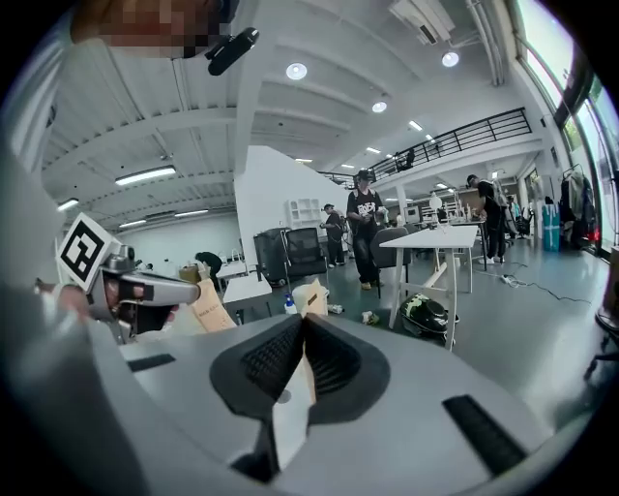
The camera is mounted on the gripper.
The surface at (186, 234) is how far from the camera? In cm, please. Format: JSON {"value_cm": 432.3}
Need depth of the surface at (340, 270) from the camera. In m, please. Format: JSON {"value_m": 2.991}
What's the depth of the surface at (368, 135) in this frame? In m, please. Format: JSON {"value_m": 5.328}
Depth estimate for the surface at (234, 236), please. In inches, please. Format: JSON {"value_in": 201.5}
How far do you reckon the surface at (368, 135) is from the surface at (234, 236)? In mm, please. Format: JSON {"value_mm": 7072}
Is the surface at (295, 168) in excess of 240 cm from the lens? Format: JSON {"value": true}
